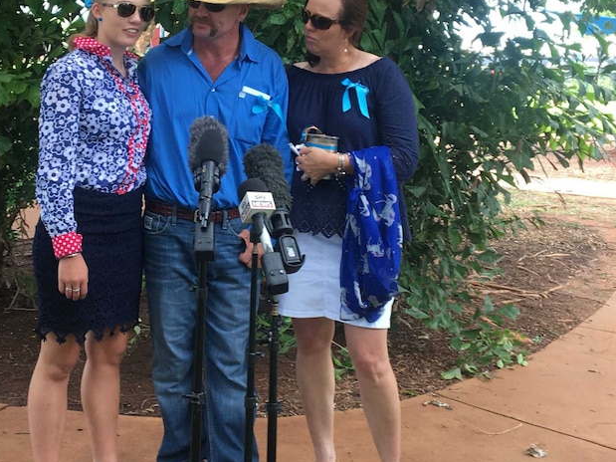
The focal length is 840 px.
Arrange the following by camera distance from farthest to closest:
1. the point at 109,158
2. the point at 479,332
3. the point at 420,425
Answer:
the point at 479,332, the point at 420,425, the point at 109,158

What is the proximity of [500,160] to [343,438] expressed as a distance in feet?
5.76

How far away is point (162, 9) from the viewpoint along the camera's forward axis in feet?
13.1

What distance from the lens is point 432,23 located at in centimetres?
449

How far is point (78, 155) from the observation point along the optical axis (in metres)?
2.88

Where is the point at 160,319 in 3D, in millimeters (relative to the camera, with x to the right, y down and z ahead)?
(-559, 335, 3177)

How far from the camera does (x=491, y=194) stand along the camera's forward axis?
4.85 metres

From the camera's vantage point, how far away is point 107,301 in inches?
119

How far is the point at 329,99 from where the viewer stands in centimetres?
317

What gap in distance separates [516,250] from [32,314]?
16.2 feet

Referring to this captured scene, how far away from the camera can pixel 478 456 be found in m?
3.93

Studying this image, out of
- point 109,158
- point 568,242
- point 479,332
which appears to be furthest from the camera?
point 568,242

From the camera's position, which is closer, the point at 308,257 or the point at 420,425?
the point at 308,257

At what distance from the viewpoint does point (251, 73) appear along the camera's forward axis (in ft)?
10.2

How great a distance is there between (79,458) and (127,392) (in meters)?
0.84

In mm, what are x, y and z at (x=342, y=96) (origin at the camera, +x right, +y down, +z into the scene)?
(130, -505, 3149)

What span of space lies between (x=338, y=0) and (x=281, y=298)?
3.83 ft

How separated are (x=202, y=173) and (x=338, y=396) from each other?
7.93 ft

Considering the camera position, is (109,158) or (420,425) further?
(420,425)

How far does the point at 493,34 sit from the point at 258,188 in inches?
93.4

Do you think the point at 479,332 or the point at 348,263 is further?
the point at 479,332

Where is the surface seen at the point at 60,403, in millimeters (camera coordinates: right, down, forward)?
(-929, 648, 3126)

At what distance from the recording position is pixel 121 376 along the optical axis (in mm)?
4719
